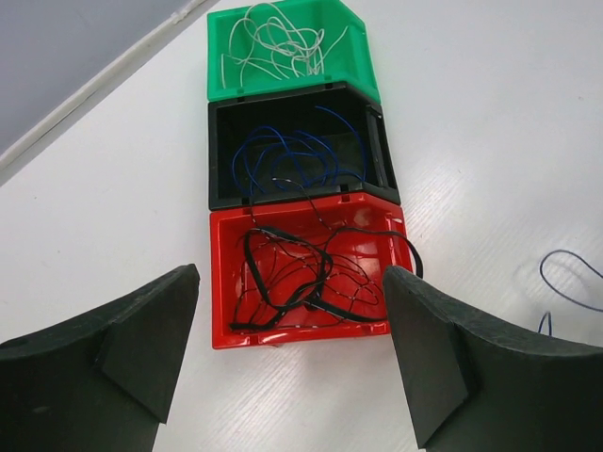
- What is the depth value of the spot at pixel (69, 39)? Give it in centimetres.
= 45.9
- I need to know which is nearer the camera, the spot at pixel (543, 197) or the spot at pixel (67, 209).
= spot at pixel (543, 197)
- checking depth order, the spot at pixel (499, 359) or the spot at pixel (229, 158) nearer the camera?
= spot at pixel (499, 359)
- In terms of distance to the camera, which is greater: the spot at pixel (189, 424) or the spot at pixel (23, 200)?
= spot at pixel (23, 200)
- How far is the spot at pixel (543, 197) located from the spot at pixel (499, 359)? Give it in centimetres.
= 39.2
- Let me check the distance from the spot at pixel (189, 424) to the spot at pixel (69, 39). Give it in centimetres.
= 47.9
